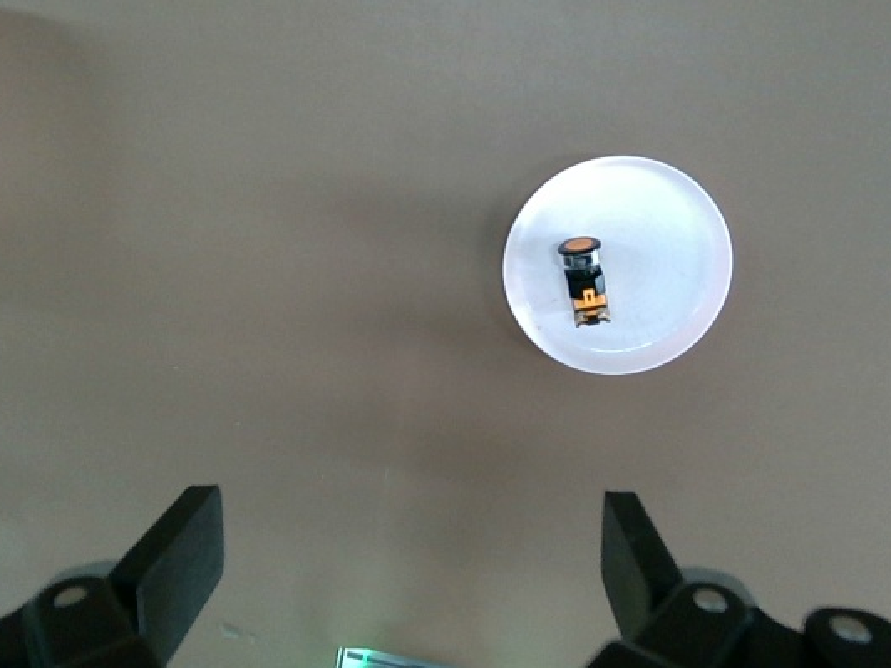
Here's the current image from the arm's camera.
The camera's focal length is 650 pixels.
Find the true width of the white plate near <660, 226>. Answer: 18.5cm
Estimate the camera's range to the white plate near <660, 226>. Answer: 53.3cm
